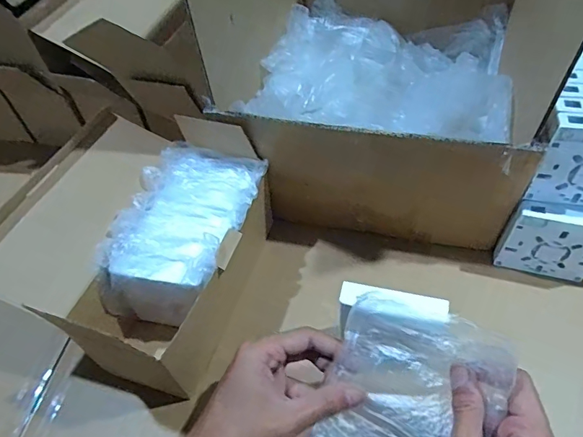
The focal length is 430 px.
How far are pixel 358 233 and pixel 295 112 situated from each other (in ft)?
0.496

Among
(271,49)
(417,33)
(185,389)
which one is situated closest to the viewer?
(185,389)

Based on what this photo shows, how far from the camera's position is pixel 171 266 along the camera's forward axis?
0.373 metres

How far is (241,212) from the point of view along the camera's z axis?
39.6 cm

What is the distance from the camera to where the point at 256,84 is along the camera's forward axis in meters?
0.494

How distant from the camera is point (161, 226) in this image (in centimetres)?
39.4

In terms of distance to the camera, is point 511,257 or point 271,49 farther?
point 271,49

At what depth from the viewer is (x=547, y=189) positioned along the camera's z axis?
15.52 inches

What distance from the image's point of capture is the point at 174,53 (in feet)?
1.442

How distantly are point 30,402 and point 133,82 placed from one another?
33.2 centimetres

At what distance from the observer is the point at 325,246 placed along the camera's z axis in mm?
493

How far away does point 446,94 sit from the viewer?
48.0cm

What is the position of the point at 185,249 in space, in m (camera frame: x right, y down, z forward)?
(-0.092, 0.027, 0.380)

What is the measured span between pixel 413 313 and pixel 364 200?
0.550 ft

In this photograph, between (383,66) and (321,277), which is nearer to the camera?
(321,277)

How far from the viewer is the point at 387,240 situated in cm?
48.0

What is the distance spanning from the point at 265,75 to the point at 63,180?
244 mm

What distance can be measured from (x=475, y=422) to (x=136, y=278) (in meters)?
0.282

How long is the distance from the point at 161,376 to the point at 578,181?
0.408m

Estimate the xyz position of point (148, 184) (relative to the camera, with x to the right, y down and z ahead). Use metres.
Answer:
(-0.136, -0.032, 0.415)

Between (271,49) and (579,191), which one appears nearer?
(579,191)

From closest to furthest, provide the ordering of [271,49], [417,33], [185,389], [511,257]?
[185,389] < [511,257] < [271,49] < [417,33]

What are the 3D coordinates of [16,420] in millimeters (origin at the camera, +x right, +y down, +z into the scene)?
(-244, 179, 388)
